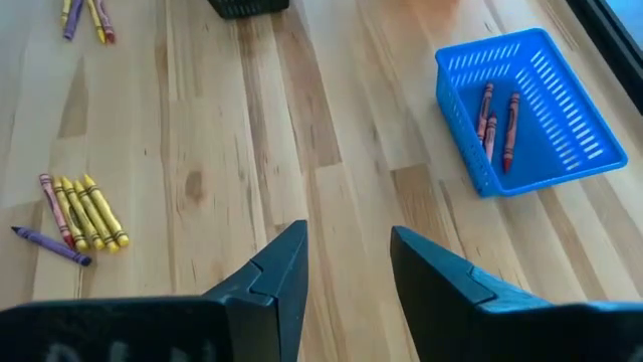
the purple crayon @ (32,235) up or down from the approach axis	down
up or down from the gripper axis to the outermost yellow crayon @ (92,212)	down
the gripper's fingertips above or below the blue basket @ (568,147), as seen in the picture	below
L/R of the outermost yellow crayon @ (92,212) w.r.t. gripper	left
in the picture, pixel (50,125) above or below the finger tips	above
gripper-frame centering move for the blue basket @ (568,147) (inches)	right 8.6; down 0.9
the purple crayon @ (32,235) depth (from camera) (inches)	12.3
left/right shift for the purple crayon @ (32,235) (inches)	left 11.7
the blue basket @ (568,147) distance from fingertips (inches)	11.9
